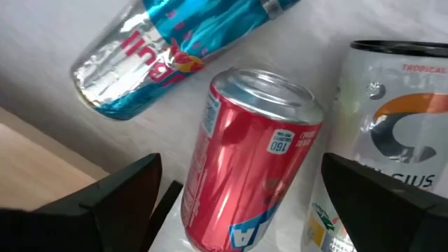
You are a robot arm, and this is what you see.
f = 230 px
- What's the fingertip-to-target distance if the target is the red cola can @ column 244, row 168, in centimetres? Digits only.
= 0.3
